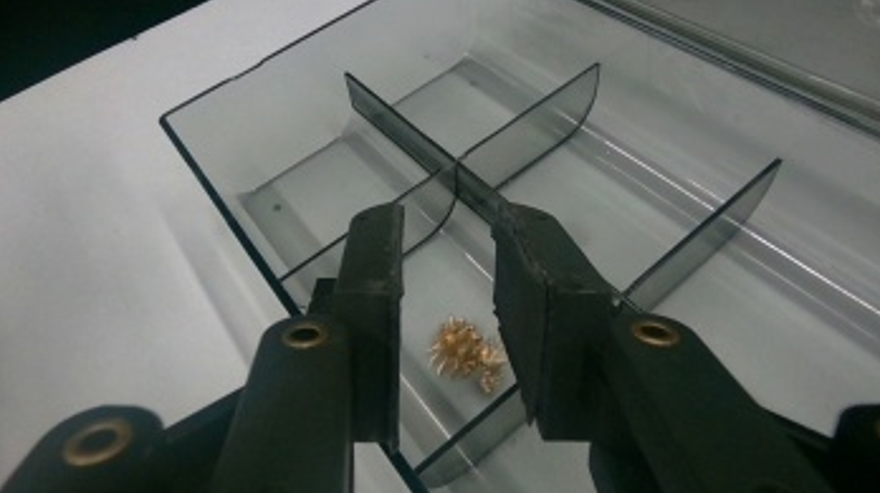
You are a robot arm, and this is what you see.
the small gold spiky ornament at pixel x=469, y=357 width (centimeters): 1.2
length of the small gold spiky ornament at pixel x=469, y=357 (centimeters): 2.0
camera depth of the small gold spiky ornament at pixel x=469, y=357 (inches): 5.6
